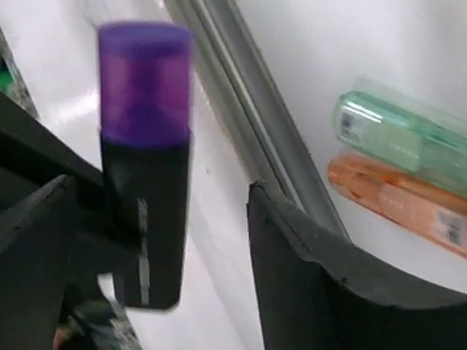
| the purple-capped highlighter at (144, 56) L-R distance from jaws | left by 4 mm |
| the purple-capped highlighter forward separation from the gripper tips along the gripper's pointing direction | 17 mm |
